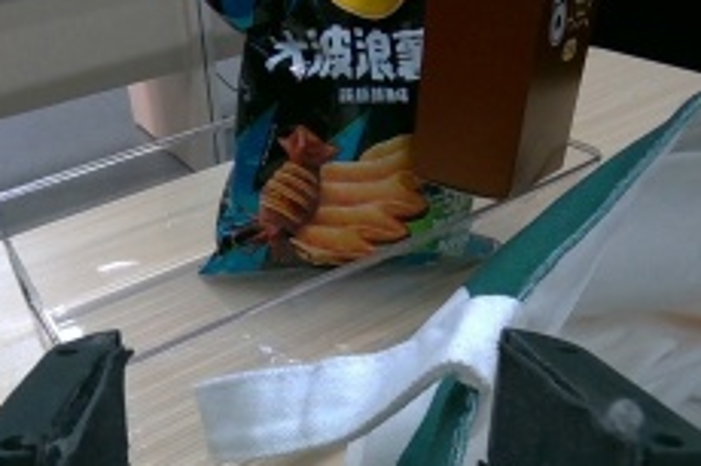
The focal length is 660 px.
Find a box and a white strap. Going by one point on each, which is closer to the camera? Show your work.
Box: pixel (507, 10), depth ≈ 25.7 cm
White strap: pixel (297, 409), depth ≈ 17.2 cm
Depths: 17.2 < 25.7
Closer to the camera: white strap
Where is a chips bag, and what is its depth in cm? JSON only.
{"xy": [327, 199], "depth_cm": 32.8}
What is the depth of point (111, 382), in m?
0.092
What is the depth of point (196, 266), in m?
0.401
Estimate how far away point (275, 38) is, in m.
0.300
